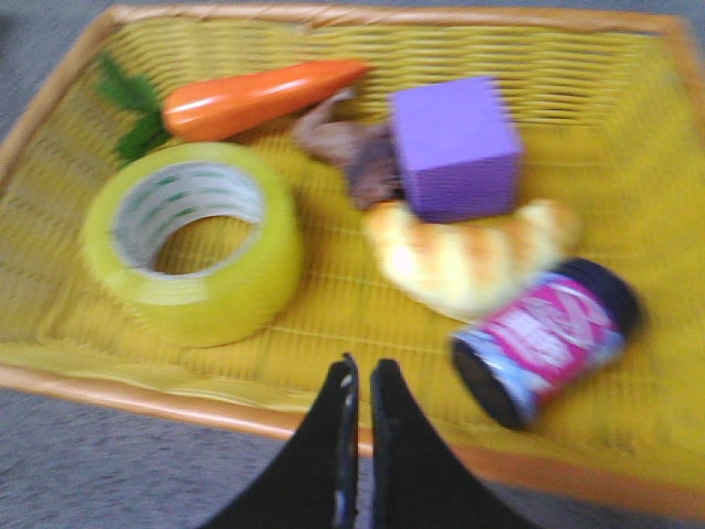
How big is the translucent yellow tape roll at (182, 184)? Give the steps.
Actual span ≈ 12.2 cm
Endpoints: (125, 167), (276, 311)
Span in the image = √((276 - 125)² + (311 - 167)²) = 209 px
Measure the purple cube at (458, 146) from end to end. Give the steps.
Actual span ≈ 8.2 cm
Endpoints: (447, 81), (471, 217)
Span in the image = √((471 - 447)² + (217 - 81)²) = 138 px
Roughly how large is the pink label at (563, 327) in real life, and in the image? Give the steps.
Actual span ≈ 4.8 cm
Endpoints: (515, 363), (598, 303)
Span in the image = √((598 - 515)² + (363 - 303)²) = 102 px
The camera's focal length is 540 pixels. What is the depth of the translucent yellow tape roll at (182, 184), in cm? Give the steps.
Depth = focal length · actual span / span in the image = 540 · 12.2 / 209 = 31.5 cm
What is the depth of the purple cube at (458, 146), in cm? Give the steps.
Depth = focal length · actual span / span in the image = 540 · 8.2 / 138 = 32.1 cm
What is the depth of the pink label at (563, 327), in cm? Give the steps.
Depth = focal length · actual span / span in the image = 540 · 4.8 / 102 = 25.4 cm
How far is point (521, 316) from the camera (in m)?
0.247
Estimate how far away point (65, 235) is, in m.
0.330
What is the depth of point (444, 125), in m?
0.304
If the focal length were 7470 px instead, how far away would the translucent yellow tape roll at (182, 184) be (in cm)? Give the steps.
Depth = focal length · actual span / span in the image = 7470 · 12.2 / 209 = 436.0 cm
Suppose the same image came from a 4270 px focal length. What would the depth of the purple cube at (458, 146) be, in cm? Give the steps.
Depth = focal length · actual span / span in the image = 4270 · 8.2 / 138 = 253.7 cm
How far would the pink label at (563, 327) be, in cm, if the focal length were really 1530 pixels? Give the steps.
Depth = focal length · actual span / span in the image = 1530 · 4.8 / 102 = 72.0 cm
